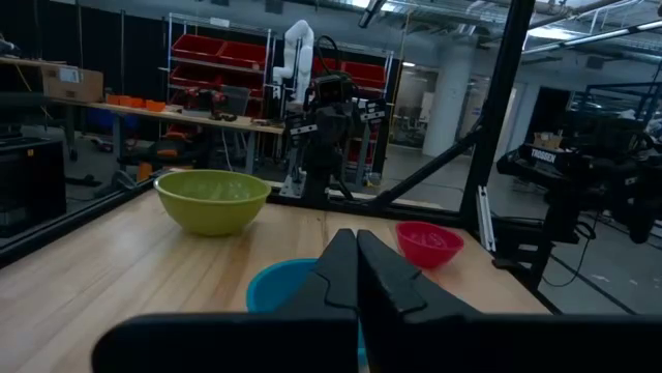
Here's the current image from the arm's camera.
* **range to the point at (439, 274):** 55 cm
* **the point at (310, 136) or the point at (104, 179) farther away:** the point at (104, 179)
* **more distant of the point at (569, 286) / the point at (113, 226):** the point at (569, 286)
